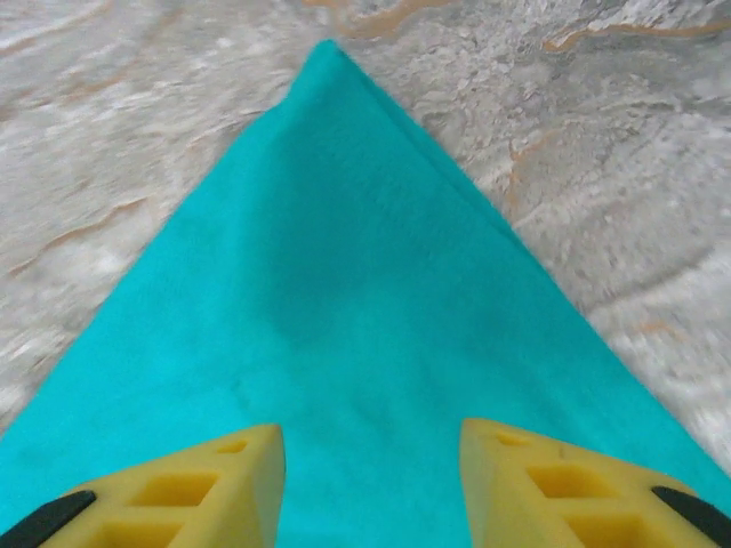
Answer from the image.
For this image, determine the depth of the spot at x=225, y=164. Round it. about 14 centimetres
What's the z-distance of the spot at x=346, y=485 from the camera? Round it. about 13 centimetres
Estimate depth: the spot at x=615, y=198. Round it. about 11 centimetres
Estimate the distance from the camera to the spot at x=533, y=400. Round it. about 12 centimetres
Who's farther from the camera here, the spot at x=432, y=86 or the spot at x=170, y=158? the spot at x=170, y=158
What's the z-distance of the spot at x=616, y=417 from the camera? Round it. about 11 centimetres
